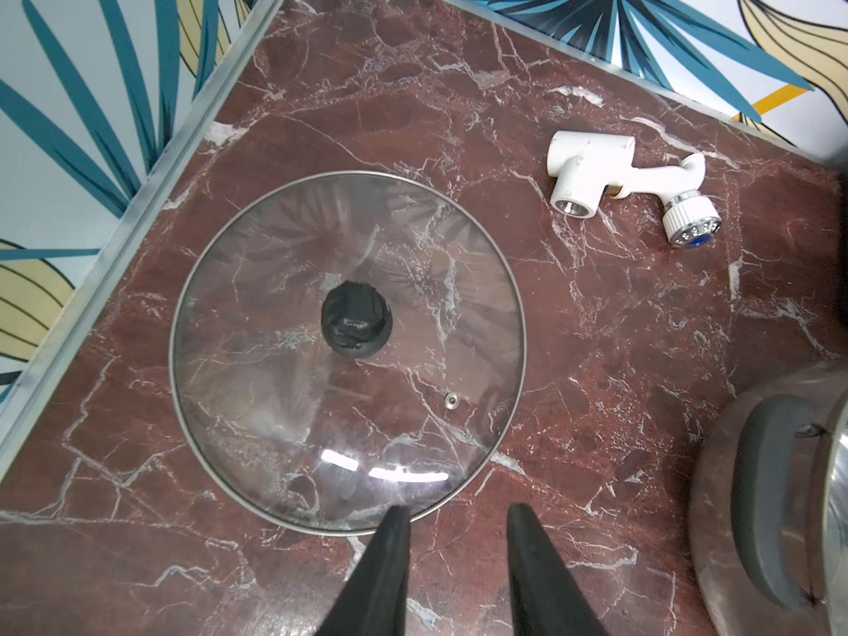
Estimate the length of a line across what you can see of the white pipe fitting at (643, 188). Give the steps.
Physical size ≈ 13.9 cm
Edge pixels: (547, 164), (713, 206)
Size in pixels = √((713 - 547)² + (206 - 164)²) = 171 px
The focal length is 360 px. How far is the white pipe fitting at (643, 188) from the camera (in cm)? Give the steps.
Depth = focal length × physical size / size in pixels = 360 × 13.9 / 171 = 29.3 cm
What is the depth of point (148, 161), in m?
0.305
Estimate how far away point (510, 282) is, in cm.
28.9
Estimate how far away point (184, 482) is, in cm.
22.5
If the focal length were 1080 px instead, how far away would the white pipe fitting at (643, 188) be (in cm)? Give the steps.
Depth = focal length × physical size / size in pixels = 1080 × 13.9 / 171 = 87.8 cm
